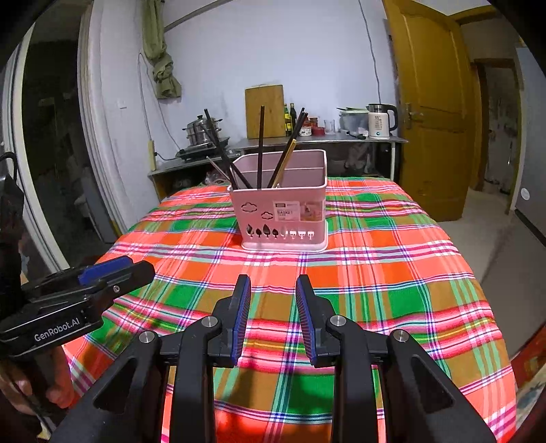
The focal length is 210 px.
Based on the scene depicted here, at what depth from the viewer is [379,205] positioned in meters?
0.40

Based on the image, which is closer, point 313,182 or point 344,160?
point 313,182

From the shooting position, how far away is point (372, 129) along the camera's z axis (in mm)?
1117

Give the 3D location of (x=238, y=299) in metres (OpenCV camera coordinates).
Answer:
(-0.016, 0.034, 0.096)

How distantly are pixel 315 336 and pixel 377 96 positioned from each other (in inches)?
73.76

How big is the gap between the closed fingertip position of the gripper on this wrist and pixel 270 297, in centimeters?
13.4

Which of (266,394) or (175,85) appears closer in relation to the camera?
(266,394)

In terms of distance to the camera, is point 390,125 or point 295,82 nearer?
point 390,125

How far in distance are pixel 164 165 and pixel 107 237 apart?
3.393 feet

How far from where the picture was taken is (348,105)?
1387 mm

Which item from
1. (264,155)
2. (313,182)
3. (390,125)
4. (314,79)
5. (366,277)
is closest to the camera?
(366,277)

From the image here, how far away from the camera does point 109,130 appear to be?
2.988 ft

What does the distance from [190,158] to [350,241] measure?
131.6 centimetres

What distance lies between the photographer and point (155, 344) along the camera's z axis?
6.2cm

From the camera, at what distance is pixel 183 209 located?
1.757 ft

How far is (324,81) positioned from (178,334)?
70.11 inches

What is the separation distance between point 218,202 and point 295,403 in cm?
50.1

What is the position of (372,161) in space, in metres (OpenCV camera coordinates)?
(0.815, -0.545, 1.497)

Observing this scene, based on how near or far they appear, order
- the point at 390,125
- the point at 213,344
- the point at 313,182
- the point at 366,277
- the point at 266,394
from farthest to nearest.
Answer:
the point at 390,125 > the point at 313,182 > the point at 366,277 > the point at 266,394 > the point at 213,344

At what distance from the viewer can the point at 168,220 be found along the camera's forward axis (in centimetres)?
47.8

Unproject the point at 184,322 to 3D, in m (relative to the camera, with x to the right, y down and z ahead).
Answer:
(-0.110, 0.119, 0.232)

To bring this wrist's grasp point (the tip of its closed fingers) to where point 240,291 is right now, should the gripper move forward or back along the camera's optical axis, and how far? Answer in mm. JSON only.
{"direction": "back", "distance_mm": 27}

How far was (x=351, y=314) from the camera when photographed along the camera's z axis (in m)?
0.21

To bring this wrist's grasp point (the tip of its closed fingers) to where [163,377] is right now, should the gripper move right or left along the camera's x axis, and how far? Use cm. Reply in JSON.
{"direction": "left", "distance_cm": 4.2}

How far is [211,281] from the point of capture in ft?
0.96

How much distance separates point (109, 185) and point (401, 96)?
2039mm

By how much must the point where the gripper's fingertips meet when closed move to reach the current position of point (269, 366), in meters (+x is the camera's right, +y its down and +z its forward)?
(-0.003, 0.099, 0.045)
